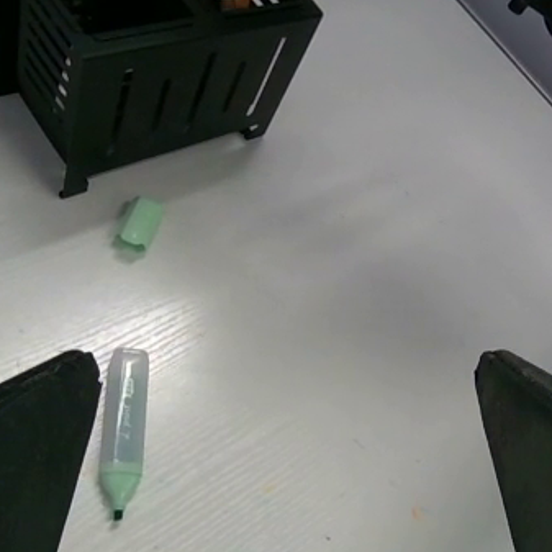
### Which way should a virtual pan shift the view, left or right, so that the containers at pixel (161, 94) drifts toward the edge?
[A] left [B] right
B

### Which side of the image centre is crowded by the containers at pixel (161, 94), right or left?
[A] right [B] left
B

